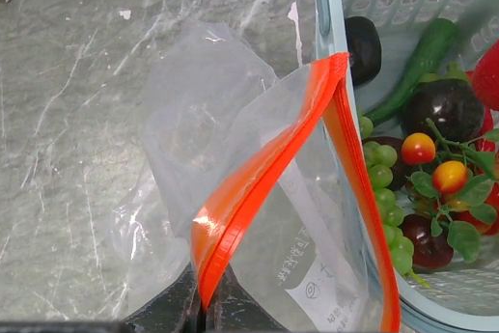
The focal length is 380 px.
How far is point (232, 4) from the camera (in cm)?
39.6
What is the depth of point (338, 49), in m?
0.206
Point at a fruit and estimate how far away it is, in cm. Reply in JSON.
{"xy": [418, 150], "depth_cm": 29.6}
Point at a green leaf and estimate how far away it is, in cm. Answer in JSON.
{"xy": [463, 236], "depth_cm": 29.4}
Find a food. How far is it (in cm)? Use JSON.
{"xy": [362, 37], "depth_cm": 32.1}
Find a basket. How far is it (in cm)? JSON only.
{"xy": [478, 305], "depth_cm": 20.3}
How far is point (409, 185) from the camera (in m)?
0.322
